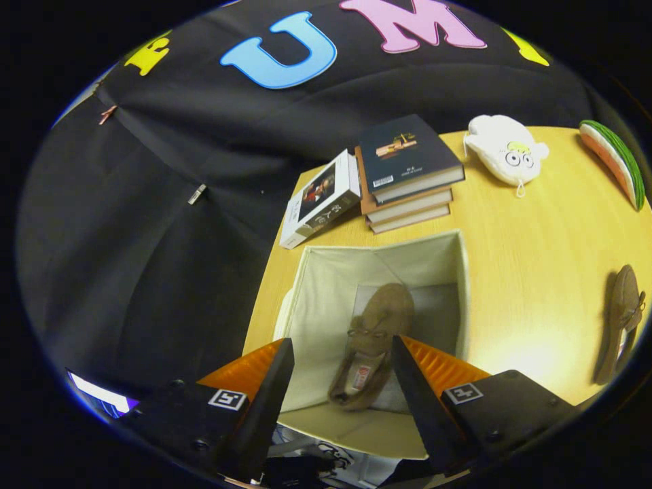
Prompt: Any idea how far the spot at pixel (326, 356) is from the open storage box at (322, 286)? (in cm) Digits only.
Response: 12.8

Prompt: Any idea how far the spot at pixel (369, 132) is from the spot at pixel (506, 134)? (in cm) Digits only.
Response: 33.2

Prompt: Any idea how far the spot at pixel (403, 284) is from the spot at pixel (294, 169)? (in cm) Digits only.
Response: 68.8

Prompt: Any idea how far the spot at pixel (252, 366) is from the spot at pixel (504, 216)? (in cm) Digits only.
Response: 44.9

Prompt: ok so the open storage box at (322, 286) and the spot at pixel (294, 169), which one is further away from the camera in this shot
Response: spot at pixel (294, 169)

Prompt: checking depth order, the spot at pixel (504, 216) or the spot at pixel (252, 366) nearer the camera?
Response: spot at pixel (252, 366)

